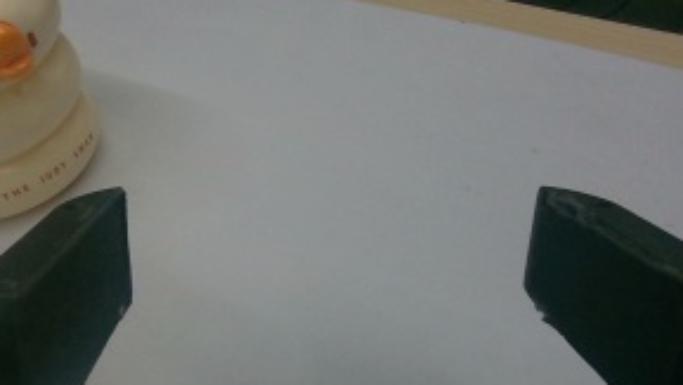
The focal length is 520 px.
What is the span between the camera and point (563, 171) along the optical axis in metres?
0.282

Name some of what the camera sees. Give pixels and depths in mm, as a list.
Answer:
- orange duck bill (5, 50): 178 mm

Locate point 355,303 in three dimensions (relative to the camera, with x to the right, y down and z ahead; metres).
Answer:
(0.005, 0.046, 0.218)

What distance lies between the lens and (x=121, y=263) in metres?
0.087

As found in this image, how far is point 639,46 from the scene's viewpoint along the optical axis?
0.414 m

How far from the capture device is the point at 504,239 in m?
0.248

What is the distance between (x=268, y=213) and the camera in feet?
0.808

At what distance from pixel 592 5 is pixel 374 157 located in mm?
1728

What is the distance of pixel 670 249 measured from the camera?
77 mm

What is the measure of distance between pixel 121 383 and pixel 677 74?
36.9 cm

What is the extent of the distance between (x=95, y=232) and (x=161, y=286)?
14.6 cm

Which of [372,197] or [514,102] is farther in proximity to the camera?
[514,102]

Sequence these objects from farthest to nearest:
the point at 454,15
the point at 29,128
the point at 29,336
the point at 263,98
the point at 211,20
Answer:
the point at 454,15, the point at 211,20, the point at 263,98, the point at 29,128, the point at 29,336

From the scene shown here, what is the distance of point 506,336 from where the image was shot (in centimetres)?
21.4

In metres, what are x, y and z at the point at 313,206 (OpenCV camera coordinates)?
(-0.014, 0.007, 0.252)

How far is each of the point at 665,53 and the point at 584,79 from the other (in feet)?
0.380

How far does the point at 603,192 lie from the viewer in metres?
0.273

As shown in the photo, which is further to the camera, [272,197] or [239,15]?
[239,15]
